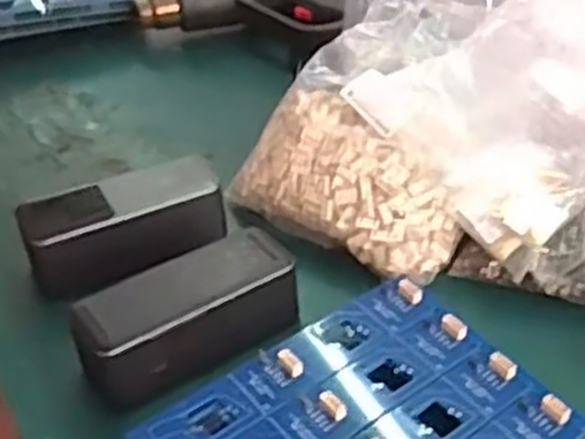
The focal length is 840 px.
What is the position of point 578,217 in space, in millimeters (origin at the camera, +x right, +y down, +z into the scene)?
(200, -1, 567)

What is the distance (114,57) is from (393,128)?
1.356 feet

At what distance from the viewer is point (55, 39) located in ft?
3.117

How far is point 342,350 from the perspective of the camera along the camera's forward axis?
19.83 inches

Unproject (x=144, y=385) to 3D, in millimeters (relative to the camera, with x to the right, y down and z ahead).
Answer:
(-85, 98, 528)

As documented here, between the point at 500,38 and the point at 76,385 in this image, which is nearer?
the point at 76,385

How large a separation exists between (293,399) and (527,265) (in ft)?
0.619

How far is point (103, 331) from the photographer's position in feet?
1.673

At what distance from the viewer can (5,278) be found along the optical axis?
0.641 metres

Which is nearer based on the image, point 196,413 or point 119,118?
point 196,413

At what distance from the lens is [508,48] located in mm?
654

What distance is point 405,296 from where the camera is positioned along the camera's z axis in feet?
1.736

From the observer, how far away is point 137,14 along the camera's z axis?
2.963 feet

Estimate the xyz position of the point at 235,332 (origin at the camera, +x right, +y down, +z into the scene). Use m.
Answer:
(-0.034, 0.072, 0.552)

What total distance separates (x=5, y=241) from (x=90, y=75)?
10.70 inches

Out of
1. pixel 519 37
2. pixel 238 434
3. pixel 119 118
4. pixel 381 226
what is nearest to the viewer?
pixel 238 434

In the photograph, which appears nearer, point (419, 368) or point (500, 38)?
point (419, 368)

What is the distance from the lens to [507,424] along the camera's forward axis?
44.9 cm

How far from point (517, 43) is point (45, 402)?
424 mm

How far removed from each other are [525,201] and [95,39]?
1.833ft

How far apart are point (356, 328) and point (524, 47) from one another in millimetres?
288

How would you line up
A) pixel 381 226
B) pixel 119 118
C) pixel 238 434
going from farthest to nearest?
pixel 119 118 > pixel 381 226 > pixel 238 434

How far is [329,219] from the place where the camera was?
603mm
